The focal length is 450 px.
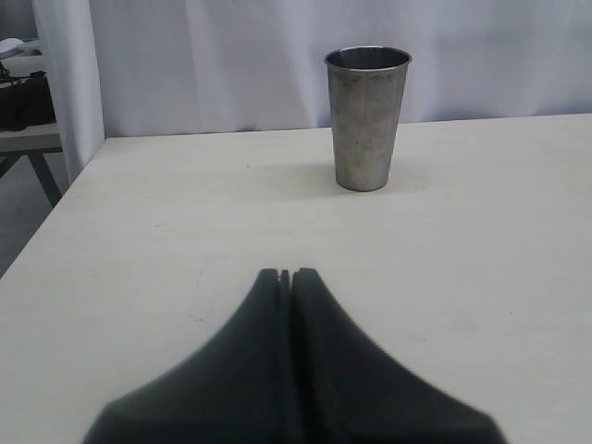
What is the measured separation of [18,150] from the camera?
2.434 feet

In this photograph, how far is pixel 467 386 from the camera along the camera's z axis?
0.995ft

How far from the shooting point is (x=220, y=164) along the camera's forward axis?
0.597m

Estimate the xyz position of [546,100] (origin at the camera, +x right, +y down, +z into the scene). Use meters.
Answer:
(0.370, -0.148, 0.675)

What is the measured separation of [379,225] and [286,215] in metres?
0.099

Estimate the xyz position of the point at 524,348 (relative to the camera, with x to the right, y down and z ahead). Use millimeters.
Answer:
(164, 104, 327)

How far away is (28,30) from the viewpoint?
1.433 metres

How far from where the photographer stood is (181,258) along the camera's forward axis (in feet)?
1.416

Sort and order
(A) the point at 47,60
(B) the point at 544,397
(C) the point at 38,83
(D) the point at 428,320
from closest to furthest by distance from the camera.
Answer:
(B) the point at 544,397, (D) the point at 428,320, (A) the point at 47,60, (C) the point at 38,83

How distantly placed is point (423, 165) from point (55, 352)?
0.437 meters

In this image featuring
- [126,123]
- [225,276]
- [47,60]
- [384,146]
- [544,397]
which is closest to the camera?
[544,397]

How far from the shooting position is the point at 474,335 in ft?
1.111

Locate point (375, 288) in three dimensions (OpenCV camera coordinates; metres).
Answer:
(0.068, 0.073, 0.385)

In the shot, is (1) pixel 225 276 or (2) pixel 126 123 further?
(2) pixel 126 123

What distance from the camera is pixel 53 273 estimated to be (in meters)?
0.423

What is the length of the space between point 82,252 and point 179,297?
0.423 ft

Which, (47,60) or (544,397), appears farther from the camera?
(47,60)

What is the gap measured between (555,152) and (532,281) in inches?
10.59

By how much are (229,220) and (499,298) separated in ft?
0.873

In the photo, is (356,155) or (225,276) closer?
(225,276)

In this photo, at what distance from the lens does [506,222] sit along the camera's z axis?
457 millimetres

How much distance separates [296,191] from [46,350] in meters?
0.290

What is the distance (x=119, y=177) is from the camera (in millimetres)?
581
